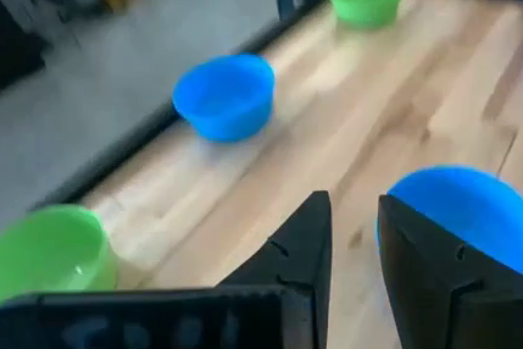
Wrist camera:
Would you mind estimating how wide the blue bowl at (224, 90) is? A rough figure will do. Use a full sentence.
From the image, the width of the blue bowl at (224, 90) is estimated at 12 centimeters.
